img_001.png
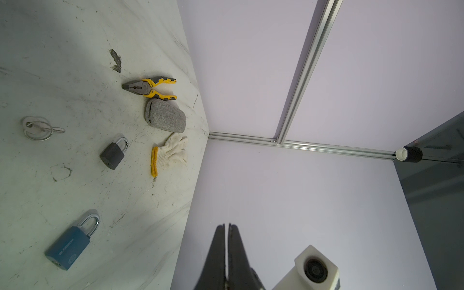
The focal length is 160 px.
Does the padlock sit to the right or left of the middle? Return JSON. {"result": "left"}
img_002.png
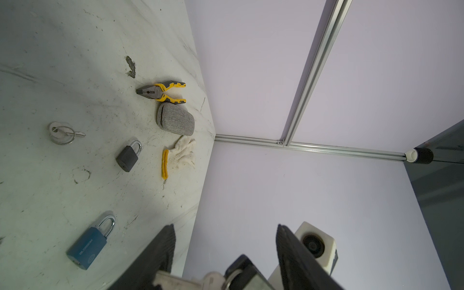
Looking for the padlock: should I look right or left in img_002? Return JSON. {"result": "left"}
